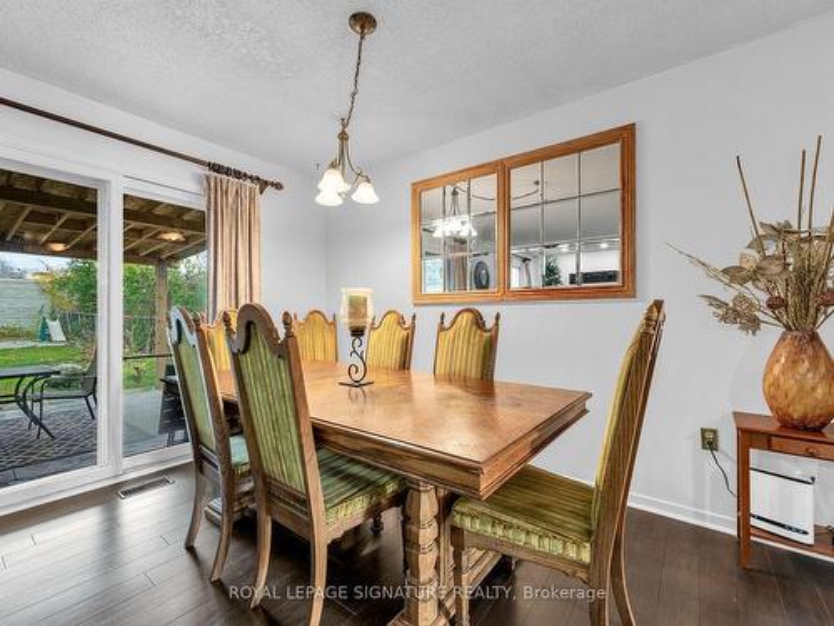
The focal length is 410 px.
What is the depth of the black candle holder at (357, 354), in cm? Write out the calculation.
Opposite edges: (351, 330), (357, 387)
Physical size ≈ 28.6 cm
Apparent size = √((357 − 351)² + (387 − 330)²) = 57 px
Distance from the camera = focal length × physical size ÷ apparent size = 410 × 28.6 ÷ 57 = 205.7 cm
